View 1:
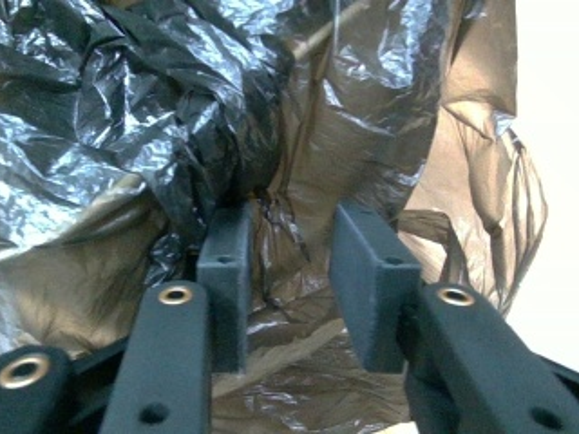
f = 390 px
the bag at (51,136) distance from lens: 0.075m.
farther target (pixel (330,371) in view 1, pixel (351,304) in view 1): Pixel (330,371) in view 1.
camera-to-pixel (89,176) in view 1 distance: 0.073m.
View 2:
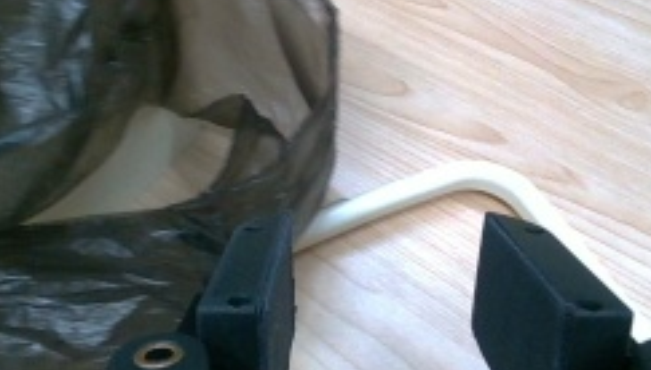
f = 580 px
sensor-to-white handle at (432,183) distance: 0.232m.
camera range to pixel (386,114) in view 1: 0.091m.
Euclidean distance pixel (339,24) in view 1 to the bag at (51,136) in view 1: 0.065m.
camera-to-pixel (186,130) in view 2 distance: 0.256m.
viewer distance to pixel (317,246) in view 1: 0.102m.
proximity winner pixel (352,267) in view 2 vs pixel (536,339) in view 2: Pixel (536,339) in view 2.
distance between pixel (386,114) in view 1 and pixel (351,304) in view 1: 0.043m.
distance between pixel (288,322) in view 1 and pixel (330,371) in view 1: 0.037m.
